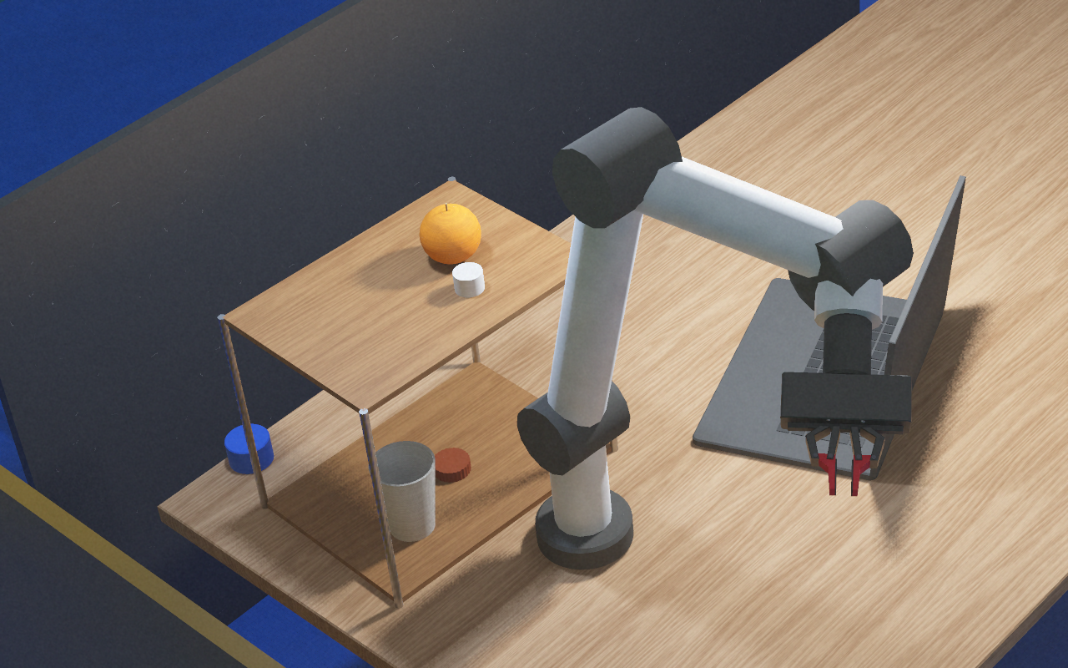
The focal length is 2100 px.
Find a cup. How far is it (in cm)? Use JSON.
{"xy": [408, 488], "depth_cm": 249.5}
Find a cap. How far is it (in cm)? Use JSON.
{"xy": [452, 464], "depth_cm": 264.3}
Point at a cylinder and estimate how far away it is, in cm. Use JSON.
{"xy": [241, 450], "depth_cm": 268.1}
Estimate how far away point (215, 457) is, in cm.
317.2
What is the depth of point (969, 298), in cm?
284.9
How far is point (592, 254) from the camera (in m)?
2.173
